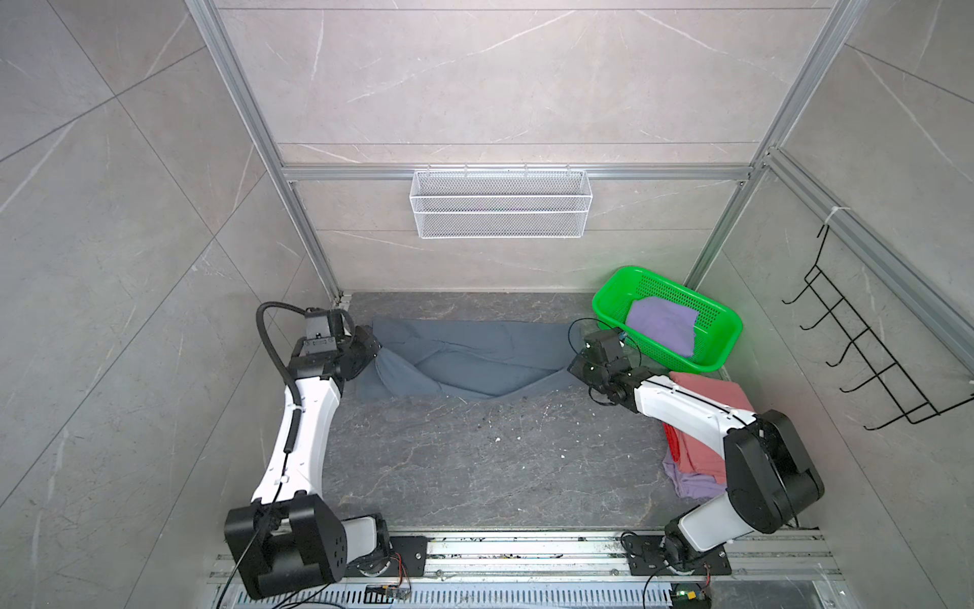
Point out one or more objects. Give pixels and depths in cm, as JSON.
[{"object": "white wire mesh shelf", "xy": [440, 210], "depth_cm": 95.2}, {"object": "aluminium mounting rail", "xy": [810, 555], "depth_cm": 76.6}, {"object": "black wire hook rack", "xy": [913, 408], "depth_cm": 59.2}, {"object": "purple t shirt in basket", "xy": [669, 327], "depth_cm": 110.7}]
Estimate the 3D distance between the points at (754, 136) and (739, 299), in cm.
41.2
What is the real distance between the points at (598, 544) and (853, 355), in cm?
62.1
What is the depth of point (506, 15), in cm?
70.3
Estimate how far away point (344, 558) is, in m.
0.46
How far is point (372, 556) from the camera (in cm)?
68.7
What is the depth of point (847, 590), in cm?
71.8
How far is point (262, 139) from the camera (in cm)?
84.9
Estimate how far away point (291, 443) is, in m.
0.46
